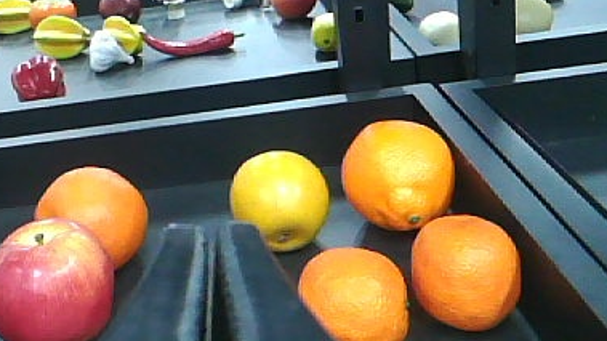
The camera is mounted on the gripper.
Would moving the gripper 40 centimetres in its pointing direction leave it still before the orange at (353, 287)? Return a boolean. false
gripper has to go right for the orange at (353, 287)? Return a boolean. true
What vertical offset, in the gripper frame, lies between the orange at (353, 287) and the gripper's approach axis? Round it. down by 24 centimetres
